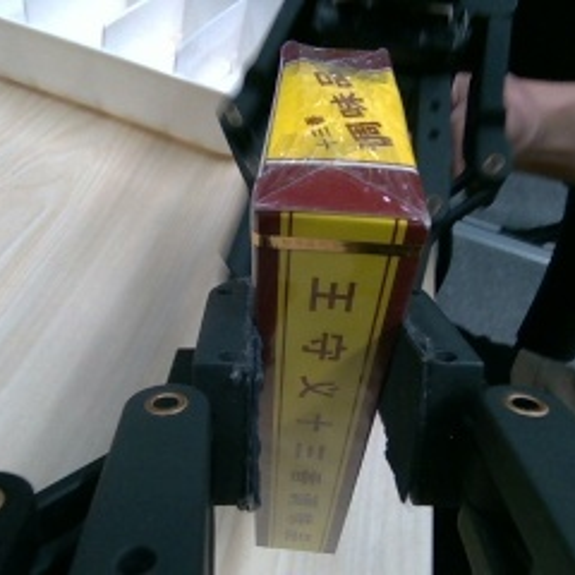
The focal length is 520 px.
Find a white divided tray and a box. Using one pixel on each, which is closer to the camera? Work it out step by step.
White divided tray: at (80, 61), depth ≈ 33.1 cm
Box: at (341, 221), depth ≈ 7.1 cm
Compare the depths: 7.1 < 33.1
Closer to the camera: box
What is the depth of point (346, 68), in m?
0.11
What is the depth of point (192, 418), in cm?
6.8
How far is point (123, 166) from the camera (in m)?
0.33
